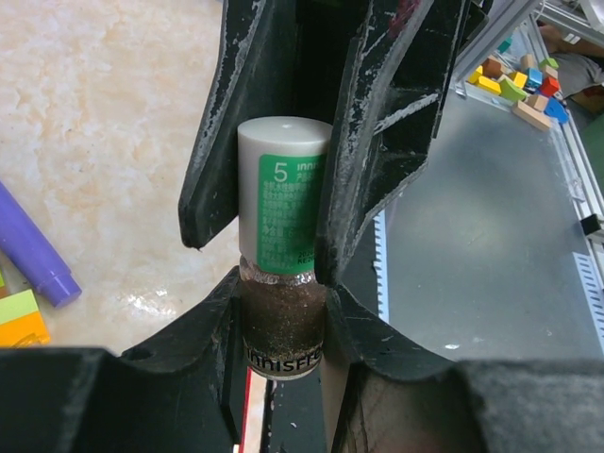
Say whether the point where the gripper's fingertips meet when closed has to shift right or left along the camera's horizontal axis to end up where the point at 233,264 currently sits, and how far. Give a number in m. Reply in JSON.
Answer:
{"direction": "left", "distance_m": 0.065}

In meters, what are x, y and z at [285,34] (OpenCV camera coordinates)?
(-0.005, -0.054, 0.114)

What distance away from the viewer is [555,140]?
2.645 feet

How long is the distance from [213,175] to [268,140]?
14mm

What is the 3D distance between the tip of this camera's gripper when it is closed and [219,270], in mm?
278

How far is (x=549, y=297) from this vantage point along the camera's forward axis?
23.17 inches

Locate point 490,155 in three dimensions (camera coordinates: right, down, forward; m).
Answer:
(0.315, -0.120, 0.697)

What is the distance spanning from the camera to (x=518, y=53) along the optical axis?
0.917 m

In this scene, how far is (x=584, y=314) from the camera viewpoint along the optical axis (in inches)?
23.62

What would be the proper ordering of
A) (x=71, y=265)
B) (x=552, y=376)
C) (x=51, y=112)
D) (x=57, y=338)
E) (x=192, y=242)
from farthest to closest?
(x=51, y=112) > (x=71, y=265) > (x=57, y=338) > (x=192, y=242) > (x=552, y=376)

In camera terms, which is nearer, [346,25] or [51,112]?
[346,25]

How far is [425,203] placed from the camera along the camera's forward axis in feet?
1.895

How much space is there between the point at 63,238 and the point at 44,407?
1.292ft

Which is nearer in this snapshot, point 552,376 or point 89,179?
point 552,376

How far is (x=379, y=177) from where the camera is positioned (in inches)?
4.77

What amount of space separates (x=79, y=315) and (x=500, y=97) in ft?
2.638

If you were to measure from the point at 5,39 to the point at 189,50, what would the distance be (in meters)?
0.211

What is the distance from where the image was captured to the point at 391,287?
1.596ft

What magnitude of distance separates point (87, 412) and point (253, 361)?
0.087 metres

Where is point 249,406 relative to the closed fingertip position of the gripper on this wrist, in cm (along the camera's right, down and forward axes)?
(-4.0, 14.3, 21.7)

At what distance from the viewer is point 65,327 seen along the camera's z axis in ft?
1.102

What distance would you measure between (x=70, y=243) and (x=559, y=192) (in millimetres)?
756

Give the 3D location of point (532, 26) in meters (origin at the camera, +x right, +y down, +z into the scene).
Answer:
(0.565, -0.490, 1.020)

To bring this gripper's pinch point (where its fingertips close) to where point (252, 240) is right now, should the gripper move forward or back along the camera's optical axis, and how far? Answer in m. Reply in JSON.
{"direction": "back", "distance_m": 0.052}

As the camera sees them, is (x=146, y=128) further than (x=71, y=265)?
Yes

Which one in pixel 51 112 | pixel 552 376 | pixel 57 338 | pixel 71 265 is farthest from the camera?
pixel 51 112

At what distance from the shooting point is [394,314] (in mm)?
470
